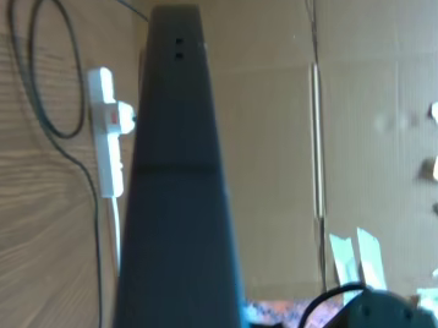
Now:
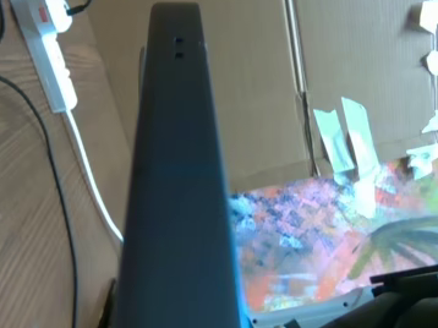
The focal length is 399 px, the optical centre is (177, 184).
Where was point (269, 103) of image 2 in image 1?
[289, 221]
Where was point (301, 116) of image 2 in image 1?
[317, 239]
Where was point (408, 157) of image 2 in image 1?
[418, 296]
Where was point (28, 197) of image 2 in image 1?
[71, 266]
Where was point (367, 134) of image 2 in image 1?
[379, 266]
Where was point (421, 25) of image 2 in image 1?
[434, 176]
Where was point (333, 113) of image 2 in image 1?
[348, 240]
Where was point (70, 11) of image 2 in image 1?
[136, 118]
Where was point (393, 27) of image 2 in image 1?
[408, 173]
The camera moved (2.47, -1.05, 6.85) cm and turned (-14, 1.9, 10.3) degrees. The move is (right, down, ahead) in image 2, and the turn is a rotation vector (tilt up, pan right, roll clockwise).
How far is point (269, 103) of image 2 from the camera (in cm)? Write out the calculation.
In image 1: (289, 221)
Lens distortion: small
With the camera's turn undone = (289, 221) rotated by (14, -1.9, -10.3) degrees = (272, 104)
Disparity in x = 272 - 269 = 3 px, too small to triangulate
Depth by eye ~ 96.0 cm
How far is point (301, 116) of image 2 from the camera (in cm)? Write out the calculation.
In image 1: (317, 239)
Lens distortion: small
With the camera's turn undone = (317, 239) rotated by (14, -1.9, -10.3) degrees = (302, 117)
Disparity in x = 302 - 301 = 1 px, too small to triangulate
Depth by eye ~ 97.1 cm
